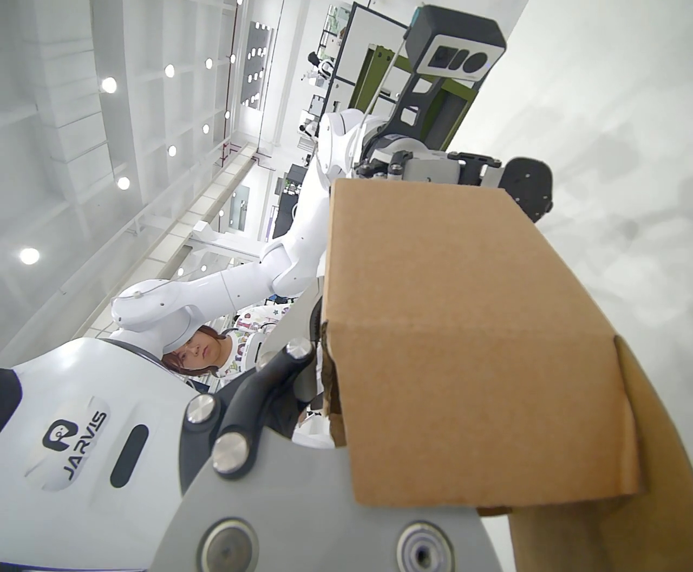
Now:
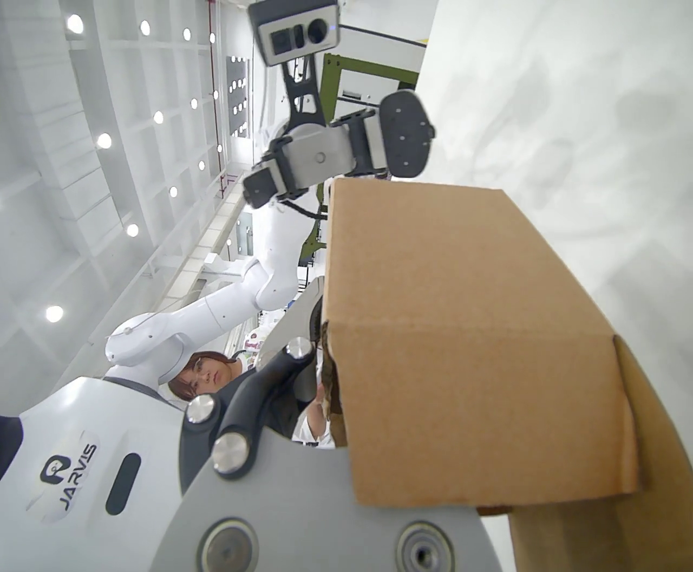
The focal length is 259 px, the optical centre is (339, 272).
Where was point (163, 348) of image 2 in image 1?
[172, 318]
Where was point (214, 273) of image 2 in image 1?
[201, 242]
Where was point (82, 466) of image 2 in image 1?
[90, 434]
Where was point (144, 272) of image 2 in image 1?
[129, 228]
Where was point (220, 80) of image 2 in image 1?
[240, 44]
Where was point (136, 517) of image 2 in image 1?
[140, 491]
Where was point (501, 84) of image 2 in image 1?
[576, 130]
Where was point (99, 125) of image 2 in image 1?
[106, 68]
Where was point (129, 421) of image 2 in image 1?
[139, 391]
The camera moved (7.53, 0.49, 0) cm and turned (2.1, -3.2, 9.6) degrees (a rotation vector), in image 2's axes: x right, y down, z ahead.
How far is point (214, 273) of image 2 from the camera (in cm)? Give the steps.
In image 1: (201, 242)
Lens distortion: small
Corrected for the turn = (201, 242) rotated by (-2.1, 3.2, -9.6) degrees = (217, 274)
Shift in x = 217 − 214 = 3 px, too small to triangulate
Depth ≈ 560.1 cm
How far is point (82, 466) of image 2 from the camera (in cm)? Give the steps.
In image 1: (90, 434)
Lens distortion: too large to triangulate
Depth ≈ 27.2 cm
